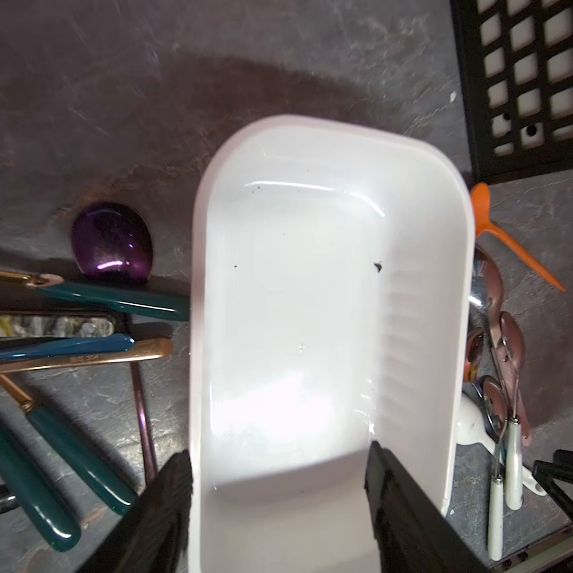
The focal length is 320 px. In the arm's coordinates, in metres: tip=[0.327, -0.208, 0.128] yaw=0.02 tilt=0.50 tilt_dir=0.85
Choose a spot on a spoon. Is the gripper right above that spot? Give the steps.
Spoon: pixel (480, 196)
Going straight down, the gripper lands at: (216, 346)
Gap right in the picture ≈ 0.217 m
Gap up in the picture ≈ 0.100 m
Picture right, in the arm's axes = (cos(yaw), sin(yaw)) = (cos(0.02), sin(0.02)) = (1.000, 0.020)
Picture up, in the arm's axes = (-sin(yaw), cos(yaw)) = (-0.020, 1.000)
Move = gap right · picture right + gap up · picture up = 0.217 · (1.000, 0.020) + 0.100 · (-0.020, 1.000) = (0.215, 0.104) m
New position = tip + move = (0.327, -0.208) + (0.215, 0.104) = (0.542, -0.104) m
Length of the move = √(0.215² + 0.104²) = 0.239 m
Lined up (within 0.02 m)? 0.239 ≥ 0.02, so no
